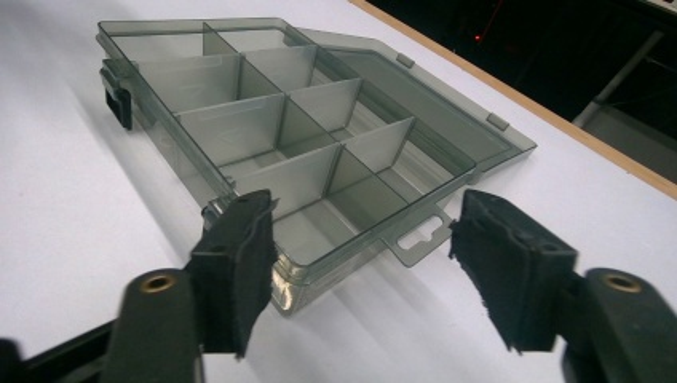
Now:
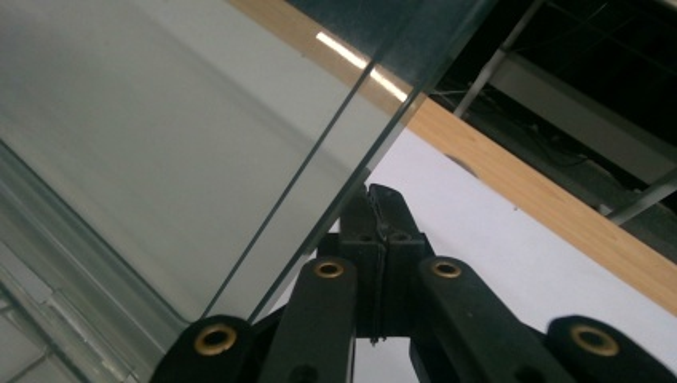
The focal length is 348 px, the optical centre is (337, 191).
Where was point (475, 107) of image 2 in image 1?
hidden
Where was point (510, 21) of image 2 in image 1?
[605, 76]
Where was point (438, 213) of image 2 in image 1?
[569, 162]
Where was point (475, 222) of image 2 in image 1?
[596, 173]
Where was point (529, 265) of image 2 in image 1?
[641, 202]
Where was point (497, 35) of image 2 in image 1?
[590, 89]
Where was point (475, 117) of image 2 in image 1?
hidden
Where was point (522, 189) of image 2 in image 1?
[631, 172]
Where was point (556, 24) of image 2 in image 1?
[657, 80]
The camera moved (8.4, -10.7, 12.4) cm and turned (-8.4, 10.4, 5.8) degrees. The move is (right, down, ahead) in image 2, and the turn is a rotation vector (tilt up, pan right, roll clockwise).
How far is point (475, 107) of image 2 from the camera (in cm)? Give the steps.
In image 1: hidden, so can't triangulate
Depth by eye ≈ 175.4 cm
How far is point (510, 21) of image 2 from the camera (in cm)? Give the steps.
In image 1: (605, 76)
Lens distortion: small
Corrected for the turn = (605, 76) rotated by (8.4, -10.4, -5.8) degrees = (515, 10)
Parallax in y = 10 - 21 = -11 px
Pixels from centre = 10 - 191 = -181 px
Depth = (focal length * move down - pixels from centre * move ahead) / parallax = (348 * (-10.7) - (-181) * 12.4) / (-11) = (-3723.6 - (-2244.4)) / (-11) = -1479.2 / (-11) = 134.5 cm
